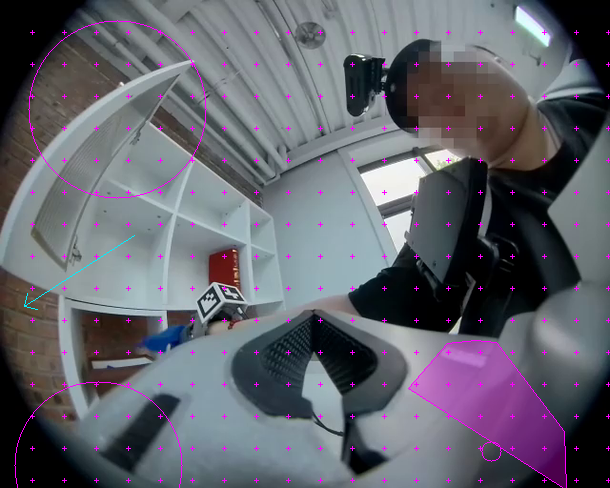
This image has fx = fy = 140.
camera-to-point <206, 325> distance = 0.23 meters
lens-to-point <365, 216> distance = 1.21 meters
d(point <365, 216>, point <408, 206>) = 0.61 meters
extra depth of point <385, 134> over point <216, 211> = 0.52 meters
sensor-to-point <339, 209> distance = 1.32 meters
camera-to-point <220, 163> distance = 1.13 meters
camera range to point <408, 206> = 1.35 meters
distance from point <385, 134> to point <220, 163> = 1.86 meters
